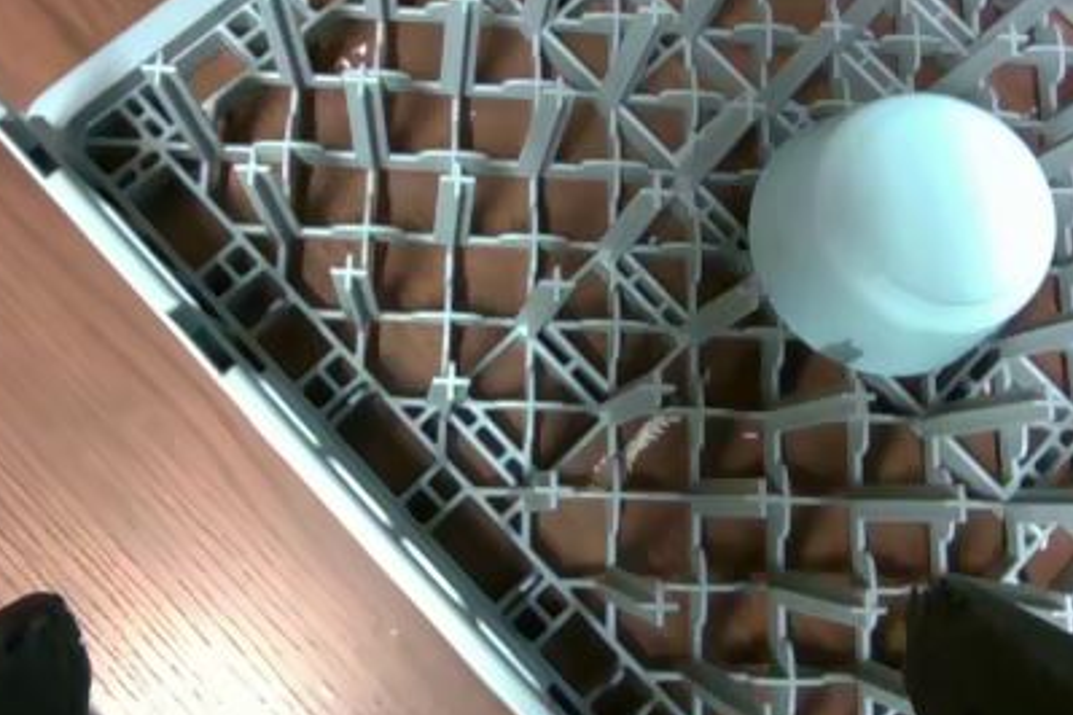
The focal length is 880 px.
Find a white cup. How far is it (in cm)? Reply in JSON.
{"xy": [902, 208], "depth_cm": 32.9}
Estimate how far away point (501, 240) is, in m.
0.400
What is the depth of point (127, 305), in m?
0.394
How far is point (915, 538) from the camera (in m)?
0.395
